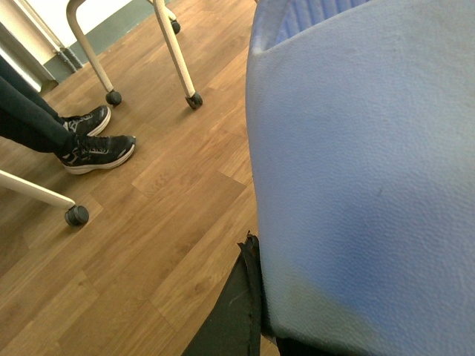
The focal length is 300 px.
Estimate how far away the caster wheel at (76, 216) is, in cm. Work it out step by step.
True size ≈ 5.2 cm
Edge pixels: (72, 207), (81, 225)
Size in pixels = √((81 − 72)² + (225 − 207)²) = 20 px
Distance from the camera = focal length × true size / size in pixels = 300 × 5.2 / 20 = 78.0 cm
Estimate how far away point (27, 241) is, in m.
0.875
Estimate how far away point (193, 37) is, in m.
1.363
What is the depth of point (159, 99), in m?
1.103
